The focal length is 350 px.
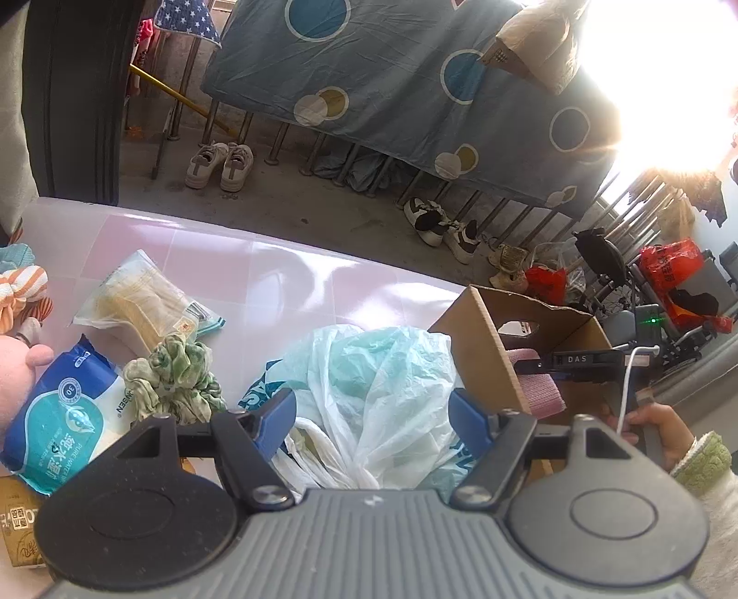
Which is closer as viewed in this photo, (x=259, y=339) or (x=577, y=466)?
(x=577, y=466)

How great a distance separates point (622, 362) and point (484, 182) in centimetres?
128.4

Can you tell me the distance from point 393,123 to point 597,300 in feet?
4.595

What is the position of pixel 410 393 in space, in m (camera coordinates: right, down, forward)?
(0.028, 0.060, 0.244)

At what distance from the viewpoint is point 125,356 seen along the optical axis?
0.259m

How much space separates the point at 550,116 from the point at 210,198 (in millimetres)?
1392

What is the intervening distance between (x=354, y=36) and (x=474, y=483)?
4.263ft

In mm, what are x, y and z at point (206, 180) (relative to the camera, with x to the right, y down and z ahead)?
(-585, -459, 1056)

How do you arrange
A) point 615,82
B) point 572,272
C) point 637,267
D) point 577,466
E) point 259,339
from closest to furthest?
point 577,466, point 259,339, point 615,82, point 637,267, point 572,272

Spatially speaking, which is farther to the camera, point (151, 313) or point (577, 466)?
point (151, 313)

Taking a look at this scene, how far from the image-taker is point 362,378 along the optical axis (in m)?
0.268

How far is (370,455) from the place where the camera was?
0.701ft

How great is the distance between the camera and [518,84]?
1048mm

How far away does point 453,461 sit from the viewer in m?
0.236

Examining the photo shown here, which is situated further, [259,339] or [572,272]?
[572,272]

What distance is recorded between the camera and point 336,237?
123.6cm

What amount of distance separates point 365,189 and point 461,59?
71.4cm

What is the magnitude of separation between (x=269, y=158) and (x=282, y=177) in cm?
12.0

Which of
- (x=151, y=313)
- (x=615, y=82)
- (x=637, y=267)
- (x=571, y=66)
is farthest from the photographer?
(x=637, y=267)

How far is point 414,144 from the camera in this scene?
1.273 metres

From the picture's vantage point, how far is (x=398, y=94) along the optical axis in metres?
1.097

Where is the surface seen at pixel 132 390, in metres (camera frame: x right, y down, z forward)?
(-0.181, 0.060, 0.209)

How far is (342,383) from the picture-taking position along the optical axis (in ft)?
0.886
